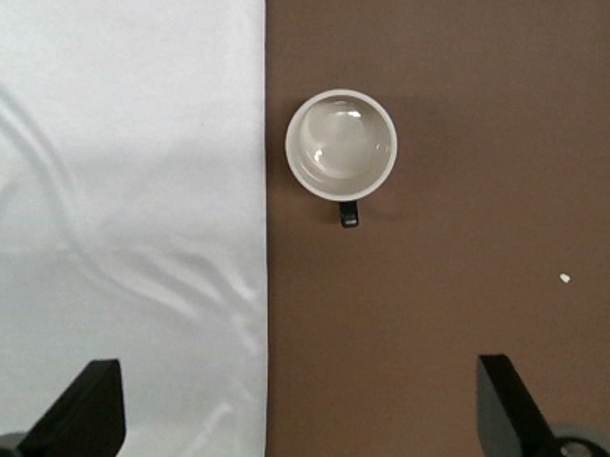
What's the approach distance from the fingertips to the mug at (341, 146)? 437 millimetres
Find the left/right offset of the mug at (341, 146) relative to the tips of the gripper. 15 millimetres to the right
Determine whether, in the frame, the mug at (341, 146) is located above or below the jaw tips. above
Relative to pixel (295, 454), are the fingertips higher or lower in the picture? higher
